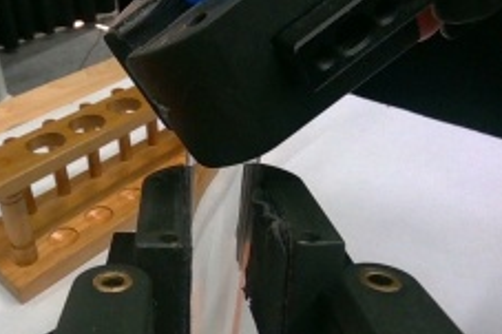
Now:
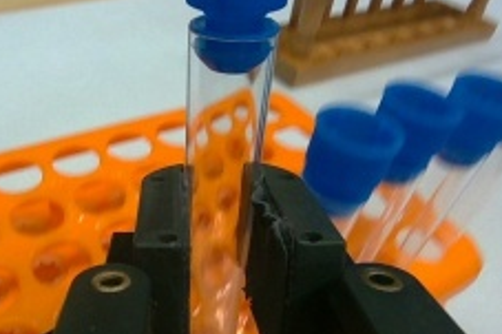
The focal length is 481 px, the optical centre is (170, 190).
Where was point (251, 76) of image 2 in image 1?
moved
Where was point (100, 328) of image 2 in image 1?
on the gripper
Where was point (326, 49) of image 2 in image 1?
[60, 238]
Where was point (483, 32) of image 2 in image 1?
hidden
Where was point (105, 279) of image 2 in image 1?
on the gripper
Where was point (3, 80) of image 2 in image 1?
out of view
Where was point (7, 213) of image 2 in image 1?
out of view
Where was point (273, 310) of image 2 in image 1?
on the gripper
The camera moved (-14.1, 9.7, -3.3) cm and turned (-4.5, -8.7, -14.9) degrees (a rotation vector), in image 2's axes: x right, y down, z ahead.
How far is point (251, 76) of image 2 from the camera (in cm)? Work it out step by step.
In image 1: it moved, so can't triangulate
Estimated depth ≈ 6.9 cm
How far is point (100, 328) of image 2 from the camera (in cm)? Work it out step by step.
In image 1: it moves with the camera, so can't triangulate
Estimated depth ≈ 6.2 cm
